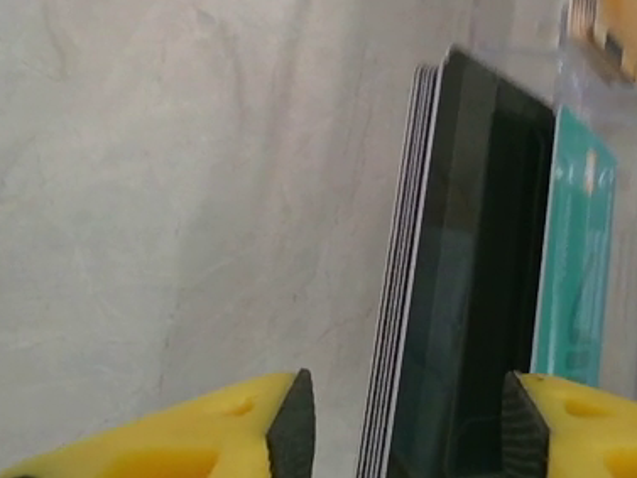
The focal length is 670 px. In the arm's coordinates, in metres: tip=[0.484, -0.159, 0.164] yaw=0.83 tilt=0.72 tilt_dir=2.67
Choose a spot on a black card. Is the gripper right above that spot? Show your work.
Black card: at (455, 293)
Spot straight below the gripper: (452, 384)
Offset right in the image ~ 0.001 m
Offset up in the image ~ 0.018 m
Image right, in the arm's axes = (cos(yaw), sin(yaw)) = (cos(0.83), sin(0.83)) = (0.675, 0.738)
Image up, in the arm's axes = (-sin(yaw), cos(yaw)) = (-0.738, 0.675)
Move = offset right * image right + offset up * image up = 0.001 * (0.675, 0.738) + 0.018 * (-0.738, 0.675) = (-0.013, 0.013) m
New position = tip + move = (0.484, -0.159) + (-0.013, 0.013) = (0.471, -0.146) m
Distance to move = sqrt((-0.013)**2 + 0.013**2) = 0.018 m
Lined up (within 0.02 m)? 0.018 < 0.02, so yes
